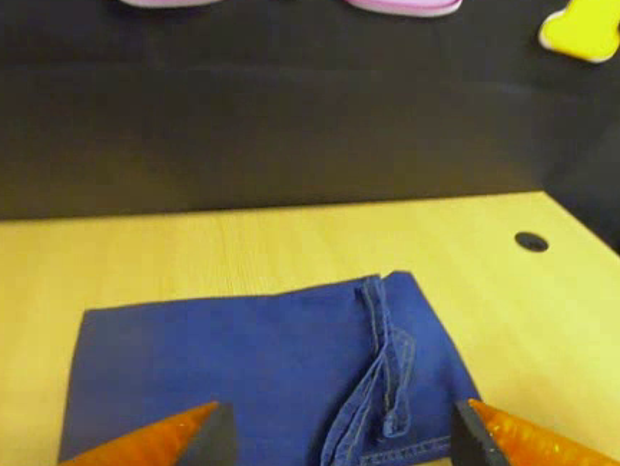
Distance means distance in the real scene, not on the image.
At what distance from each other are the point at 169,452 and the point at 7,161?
51.4cm

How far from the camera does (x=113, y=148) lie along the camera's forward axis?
1.629ft

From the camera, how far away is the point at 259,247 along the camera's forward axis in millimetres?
616

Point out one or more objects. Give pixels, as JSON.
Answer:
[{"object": "folded jeans", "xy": [262, 382]}]

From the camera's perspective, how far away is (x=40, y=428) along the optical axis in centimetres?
36.6

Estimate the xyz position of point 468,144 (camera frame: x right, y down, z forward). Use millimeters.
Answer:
(217, -138, 601)

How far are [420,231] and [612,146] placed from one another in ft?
1.239

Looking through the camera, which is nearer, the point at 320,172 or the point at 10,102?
the point at 10,102

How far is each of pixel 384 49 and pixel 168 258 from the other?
39.3 centimetres

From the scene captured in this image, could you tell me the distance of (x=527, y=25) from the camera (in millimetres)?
447

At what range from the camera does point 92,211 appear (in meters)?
0.576

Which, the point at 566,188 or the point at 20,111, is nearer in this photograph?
the point at 20,111

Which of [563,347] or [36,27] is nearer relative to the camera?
[36,27]

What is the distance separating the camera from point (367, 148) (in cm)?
57.6

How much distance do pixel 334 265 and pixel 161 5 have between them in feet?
1.331

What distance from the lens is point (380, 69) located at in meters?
0.474

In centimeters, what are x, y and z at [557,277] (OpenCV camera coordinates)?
(35.0, 7.7, 59.3)

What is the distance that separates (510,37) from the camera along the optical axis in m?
0.461
